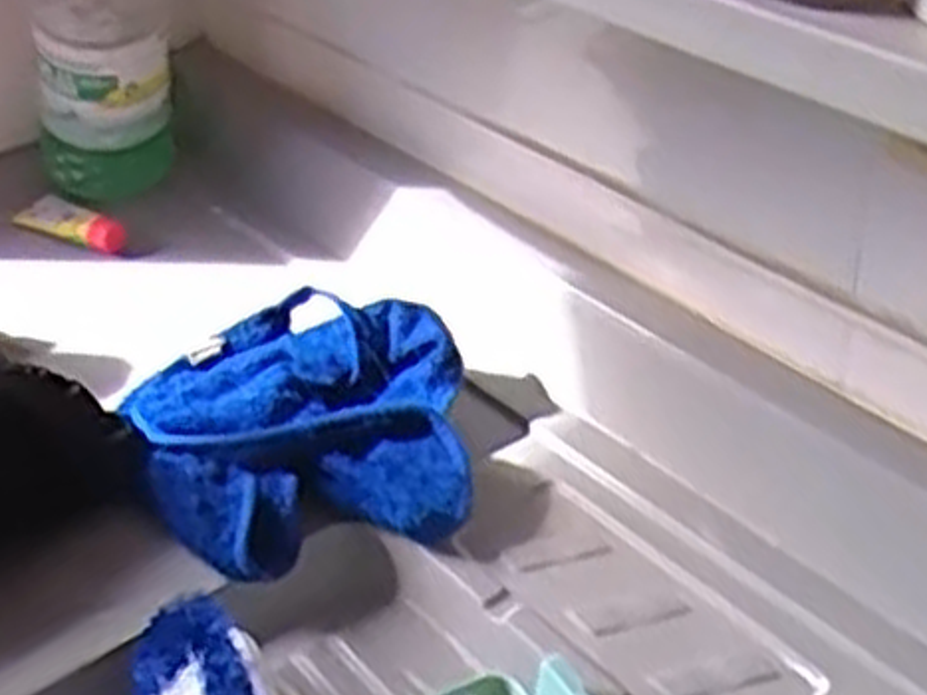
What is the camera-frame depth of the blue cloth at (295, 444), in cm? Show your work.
Opposite edges: (118, 412), (450, 412)
True span across the view ≈ 17.9 cm
Apparent span = 450 − 118 = 332 px
Focal length ≈ 1380 px
Distance = focal length × true span / apparent span = 1380 × 17.9 / 332 = 74.4 cm
